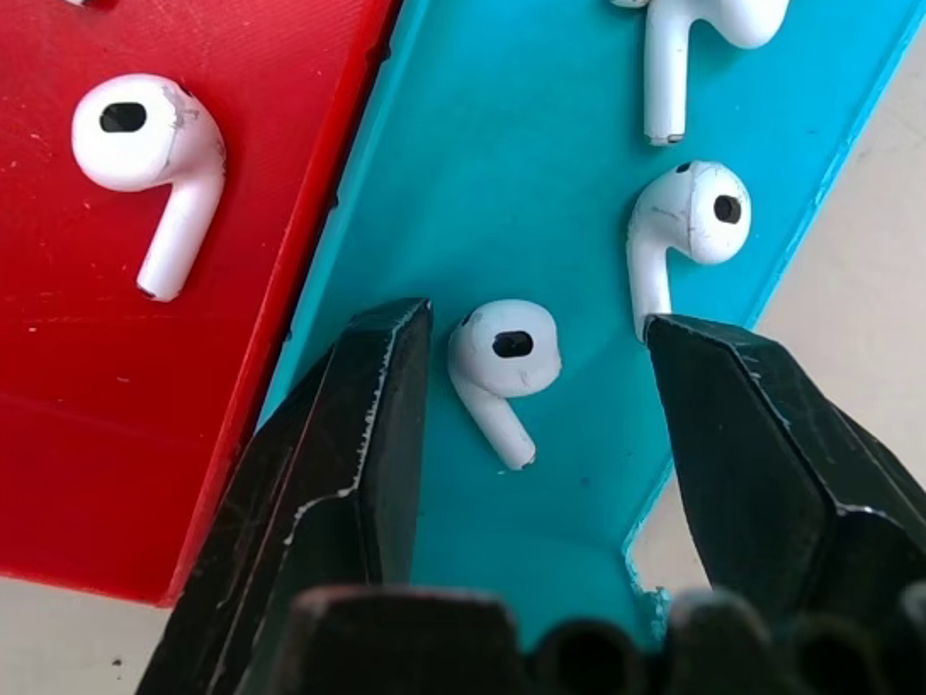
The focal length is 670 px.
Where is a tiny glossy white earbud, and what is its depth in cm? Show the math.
Position in the image: (145, 135)
Endpoints: (114, 78), (198, 247)
Apparent size = √((198 − 114)² + (247 − 78)²) = 189 px
Physical size ≈ 2.4 cm
Depth = focal length × physical size / apparent size = 670 × 2.4 / 189 = 8.5 cm
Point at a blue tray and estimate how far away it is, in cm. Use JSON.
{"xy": [500, 167], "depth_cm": 10.3}
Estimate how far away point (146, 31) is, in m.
0.089
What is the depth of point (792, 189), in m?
0.119
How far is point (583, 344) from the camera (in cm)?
11.5
